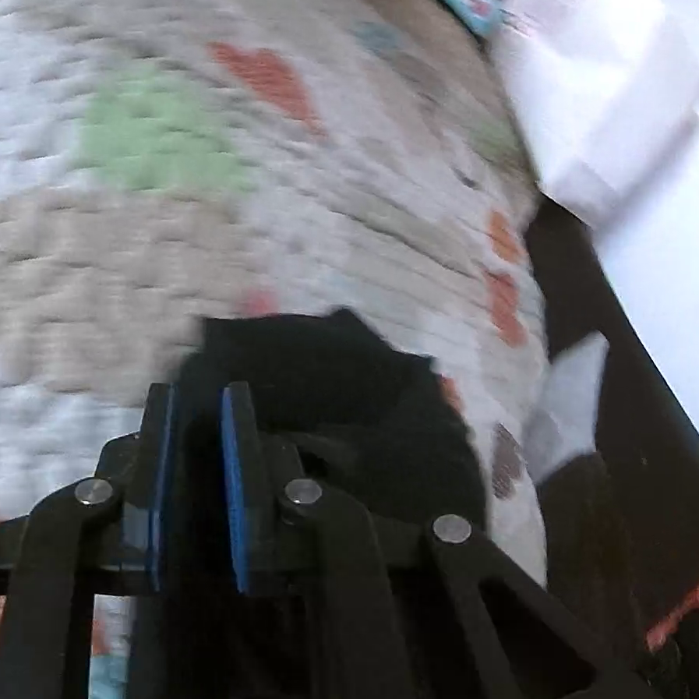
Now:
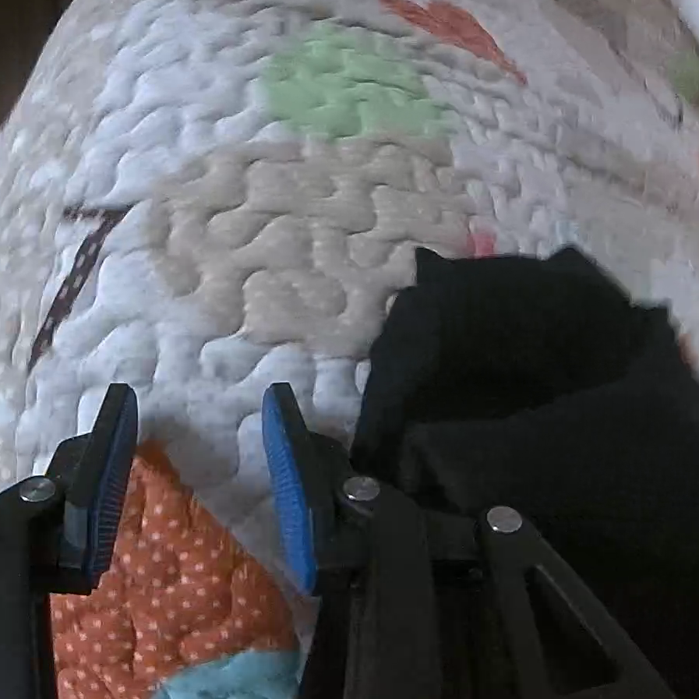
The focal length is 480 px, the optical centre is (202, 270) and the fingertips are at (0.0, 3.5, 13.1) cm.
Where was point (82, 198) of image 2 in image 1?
out of view
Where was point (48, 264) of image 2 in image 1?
out of view
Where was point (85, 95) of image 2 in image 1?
out of view
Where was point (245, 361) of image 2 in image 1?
[45, 408]
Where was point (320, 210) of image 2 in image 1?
[119, 263]
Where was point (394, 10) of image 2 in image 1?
[219, 57]
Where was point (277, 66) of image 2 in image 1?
[95, 107]
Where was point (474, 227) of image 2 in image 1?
[257, 285]
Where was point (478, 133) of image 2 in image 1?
[274, 191]
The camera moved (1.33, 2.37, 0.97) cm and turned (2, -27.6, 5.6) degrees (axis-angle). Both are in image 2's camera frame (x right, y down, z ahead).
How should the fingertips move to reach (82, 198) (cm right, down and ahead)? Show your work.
Same point in image 1: out of view, so can't triangulate
Depth: about 16.6 cm
Right of the camera: about -4.3 cm
Down from the camera: about -2.6 cm
Offset = (right, down, depth) - fingertips = (-4.3, -2.6, 16.6) - (0.0, 3.5, 13.1) = (-4.3, -6.1, 3.5) cm
Between the fingers? no
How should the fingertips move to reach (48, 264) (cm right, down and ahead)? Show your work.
Same point in image 1: out of view, so can't triangulate
Depth: about 15.7 cm
Right of the camera: about -5.2 cm
Down from the camera: about -0.2 cm
Offset = (right, down, depth) - fingertips = (-5.2, -0.2, 15.7) - (0.0, 3.5, 13.1) = (-5.2, -3.7, 2.6) cm
Between the fingers? no
